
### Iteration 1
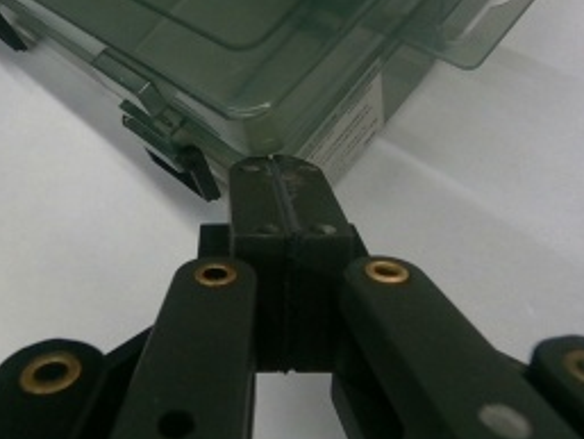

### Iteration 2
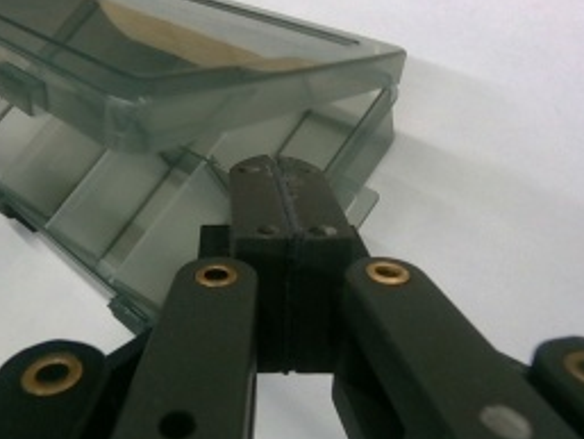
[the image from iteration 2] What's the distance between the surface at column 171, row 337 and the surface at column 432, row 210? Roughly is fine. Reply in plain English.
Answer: roughly 0.17 metres
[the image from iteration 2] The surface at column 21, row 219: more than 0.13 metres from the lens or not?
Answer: Yes
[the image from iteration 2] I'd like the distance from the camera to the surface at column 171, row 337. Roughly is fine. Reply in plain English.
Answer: 0.06 metres, roughly.
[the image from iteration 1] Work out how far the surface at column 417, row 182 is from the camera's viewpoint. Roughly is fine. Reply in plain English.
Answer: About 0.14 metres from the camera.
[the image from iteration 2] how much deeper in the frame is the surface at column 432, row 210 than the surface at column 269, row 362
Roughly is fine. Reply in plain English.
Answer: The surface at column 432, row 210 sits 0.13 metres further back.
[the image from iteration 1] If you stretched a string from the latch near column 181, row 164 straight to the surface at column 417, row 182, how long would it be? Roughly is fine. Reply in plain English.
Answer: Straight line: 0.06 metres.
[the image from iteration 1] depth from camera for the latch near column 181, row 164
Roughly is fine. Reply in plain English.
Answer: 0.13 metres or so.
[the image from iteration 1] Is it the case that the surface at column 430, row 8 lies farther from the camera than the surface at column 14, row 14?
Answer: No
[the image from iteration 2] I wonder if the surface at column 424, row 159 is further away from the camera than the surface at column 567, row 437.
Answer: Yes
